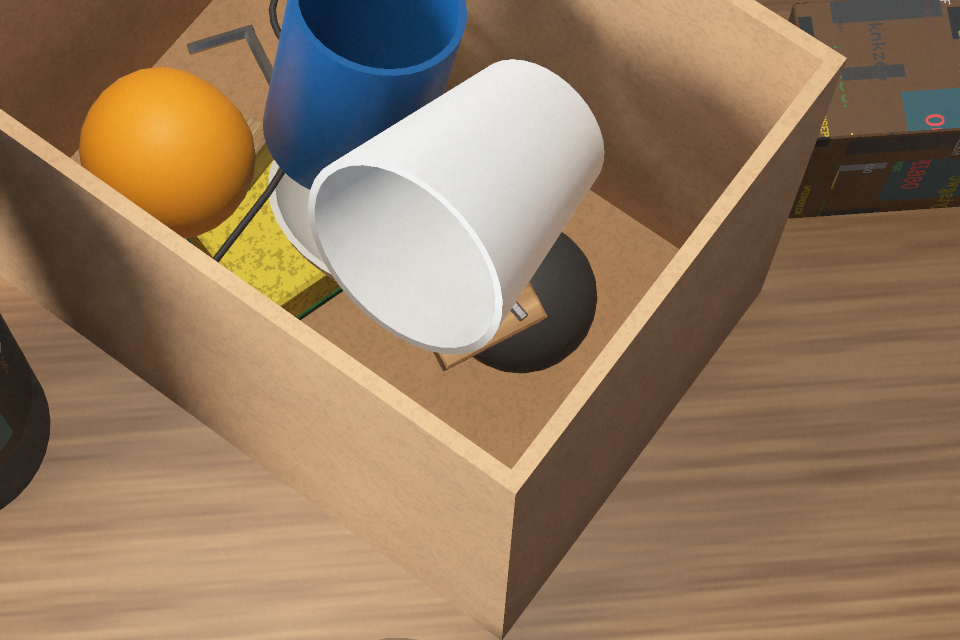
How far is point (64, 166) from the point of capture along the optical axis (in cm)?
70.4

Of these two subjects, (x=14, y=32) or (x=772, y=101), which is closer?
(x=772, y=101)

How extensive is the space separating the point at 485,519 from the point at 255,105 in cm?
31.4

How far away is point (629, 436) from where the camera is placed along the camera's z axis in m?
0.83

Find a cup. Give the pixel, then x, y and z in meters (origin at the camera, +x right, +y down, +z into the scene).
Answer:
(488, 174), at (0.003, -0.050, 0.702)

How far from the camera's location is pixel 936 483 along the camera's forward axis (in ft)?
2.94

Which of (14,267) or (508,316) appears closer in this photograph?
(508,316)

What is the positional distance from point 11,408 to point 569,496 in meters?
0.23

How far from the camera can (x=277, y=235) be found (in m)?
0.90

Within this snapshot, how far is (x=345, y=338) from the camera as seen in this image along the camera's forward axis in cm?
91.4

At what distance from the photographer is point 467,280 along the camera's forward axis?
2.497 feet

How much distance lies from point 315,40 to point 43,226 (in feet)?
0.44

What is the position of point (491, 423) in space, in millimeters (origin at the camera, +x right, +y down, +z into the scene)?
(5, 46, 900)

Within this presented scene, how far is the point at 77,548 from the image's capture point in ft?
2.89

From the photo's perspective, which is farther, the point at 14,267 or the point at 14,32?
the point at 14,267

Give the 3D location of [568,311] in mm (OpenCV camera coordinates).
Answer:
(37, -4, 861)

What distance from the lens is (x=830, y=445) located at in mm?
901

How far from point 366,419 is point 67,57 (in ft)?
0.88
